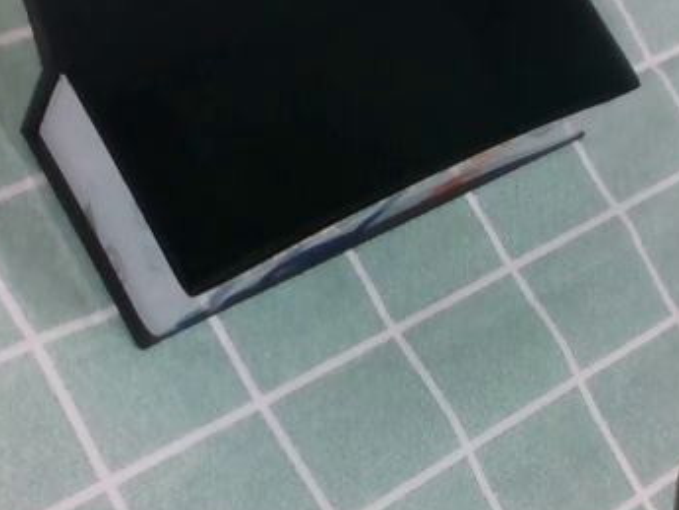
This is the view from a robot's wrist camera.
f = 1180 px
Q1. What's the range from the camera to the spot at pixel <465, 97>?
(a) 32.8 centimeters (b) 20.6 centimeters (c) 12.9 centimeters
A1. a

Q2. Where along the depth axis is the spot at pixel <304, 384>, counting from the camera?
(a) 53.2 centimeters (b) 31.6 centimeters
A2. b

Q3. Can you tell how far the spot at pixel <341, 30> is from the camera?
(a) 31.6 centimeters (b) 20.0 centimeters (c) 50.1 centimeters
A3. a

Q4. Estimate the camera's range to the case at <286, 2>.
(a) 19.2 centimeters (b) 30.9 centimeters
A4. b

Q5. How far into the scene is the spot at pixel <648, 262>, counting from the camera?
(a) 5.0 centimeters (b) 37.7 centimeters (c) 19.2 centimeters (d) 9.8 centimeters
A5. b

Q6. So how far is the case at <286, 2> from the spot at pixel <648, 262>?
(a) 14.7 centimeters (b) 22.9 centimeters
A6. a

